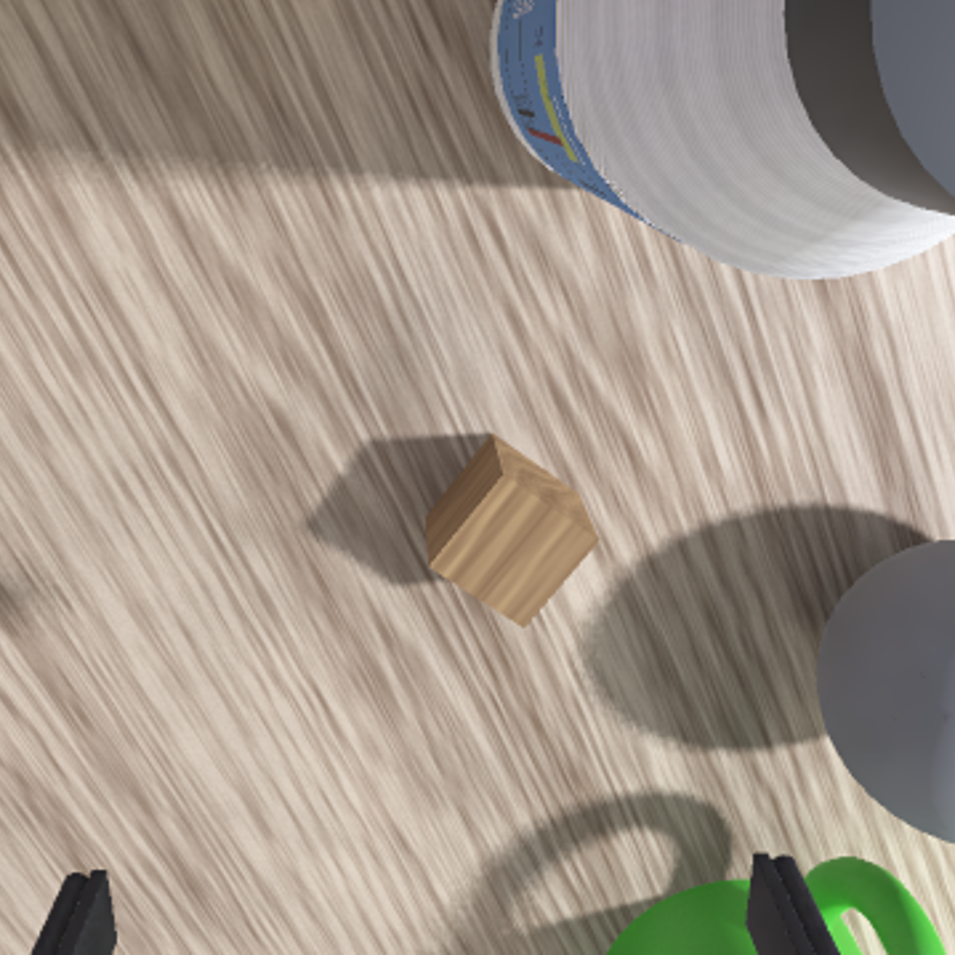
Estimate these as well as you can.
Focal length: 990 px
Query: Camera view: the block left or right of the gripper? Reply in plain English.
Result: Right, no doubt.
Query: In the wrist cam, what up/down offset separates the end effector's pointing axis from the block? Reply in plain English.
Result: It's 0.5 inches up.
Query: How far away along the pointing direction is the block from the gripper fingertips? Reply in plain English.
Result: 2.9 inches along the approach axis.
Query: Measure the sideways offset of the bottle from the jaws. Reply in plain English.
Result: About 1.0 inches to the right.
